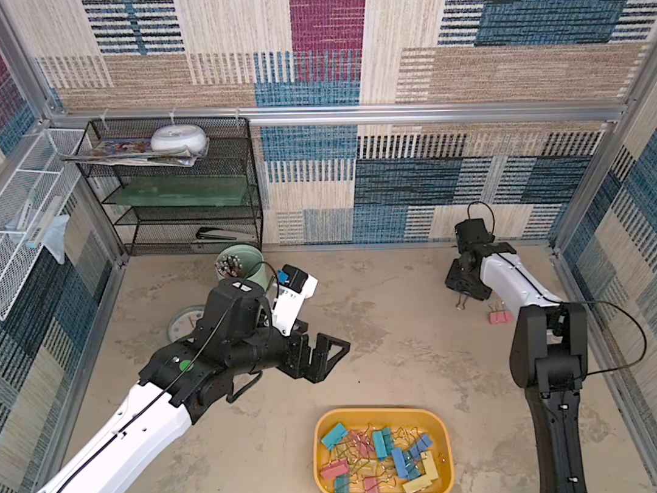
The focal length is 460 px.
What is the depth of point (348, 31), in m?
0.842
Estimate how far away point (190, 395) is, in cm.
48.9
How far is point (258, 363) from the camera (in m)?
0.602
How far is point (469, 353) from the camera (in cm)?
102.7
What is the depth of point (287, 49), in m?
0.866
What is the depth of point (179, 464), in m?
0.879
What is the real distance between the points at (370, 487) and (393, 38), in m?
0.824
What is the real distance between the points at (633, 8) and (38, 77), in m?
1.109
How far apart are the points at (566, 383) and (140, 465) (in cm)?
58.8
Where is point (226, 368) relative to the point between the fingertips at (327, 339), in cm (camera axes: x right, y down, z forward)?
-12.0, 1.5, -18.1
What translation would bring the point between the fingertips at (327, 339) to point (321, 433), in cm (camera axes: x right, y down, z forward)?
-1.0, 19.3, 14.8
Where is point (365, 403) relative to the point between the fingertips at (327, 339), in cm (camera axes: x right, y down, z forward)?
8.0, 15.5, 22.8
